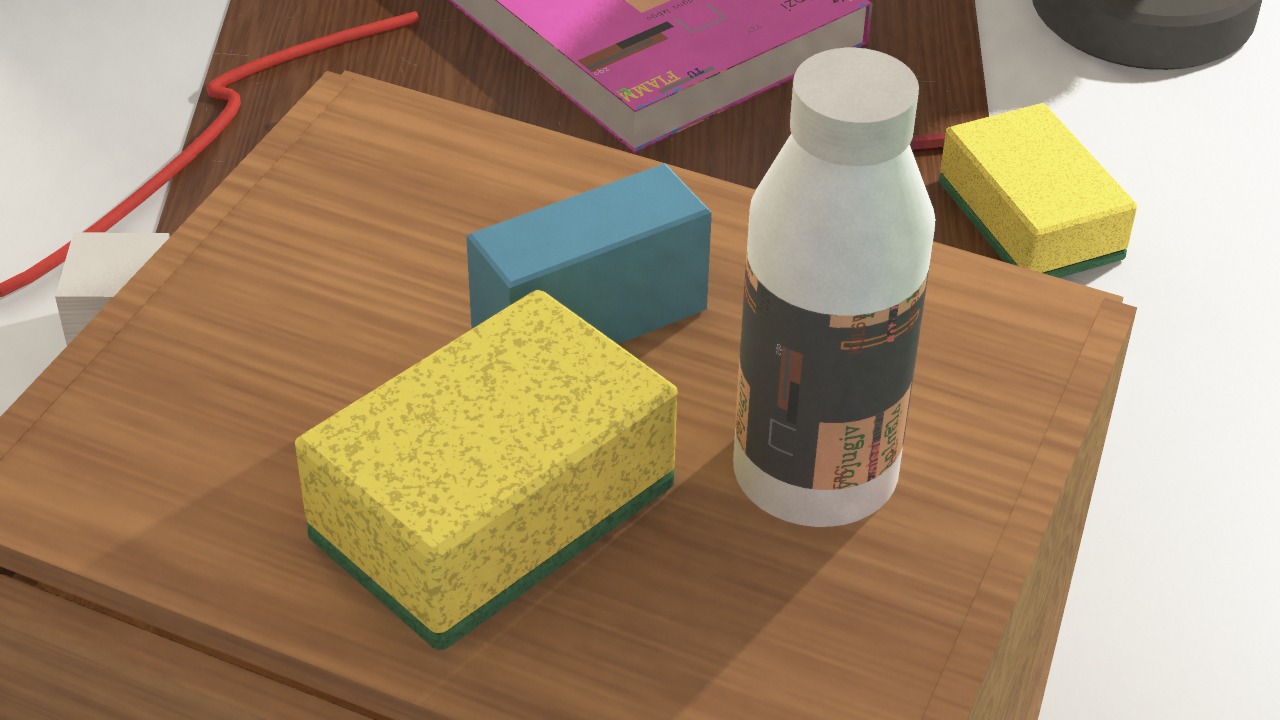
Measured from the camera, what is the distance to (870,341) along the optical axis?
20.96 inches

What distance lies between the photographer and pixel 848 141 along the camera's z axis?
49.8 cm

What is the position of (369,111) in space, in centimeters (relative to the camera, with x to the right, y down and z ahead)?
(-9.1, -8.4, 71.1)

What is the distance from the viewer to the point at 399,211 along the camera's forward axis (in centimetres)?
67.4

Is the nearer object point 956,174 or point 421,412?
point 421,412

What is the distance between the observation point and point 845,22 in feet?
3.740

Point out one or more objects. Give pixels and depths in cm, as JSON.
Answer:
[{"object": "sponge", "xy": [487, 466], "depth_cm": 54.0}]

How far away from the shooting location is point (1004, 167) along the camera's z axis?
3.367 ft

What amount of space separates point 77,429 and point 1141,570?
0.476 meters

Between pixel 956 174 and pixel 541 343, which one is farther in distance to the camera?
pixel 956 174

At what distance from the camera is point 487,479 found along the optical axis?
21.14 inches

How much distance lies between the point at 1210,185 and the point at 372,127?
53.2cm

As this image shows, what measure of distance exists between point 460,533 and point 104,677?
117 mm

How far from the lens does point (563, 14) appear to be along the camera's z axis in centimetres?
112.9

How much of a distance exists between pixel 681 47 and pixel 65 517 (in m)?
0.597

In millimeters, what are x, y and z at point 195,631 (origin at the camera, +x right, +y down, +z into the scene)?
(-117, 72, 557)

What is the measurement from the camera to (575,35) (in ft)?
3.657
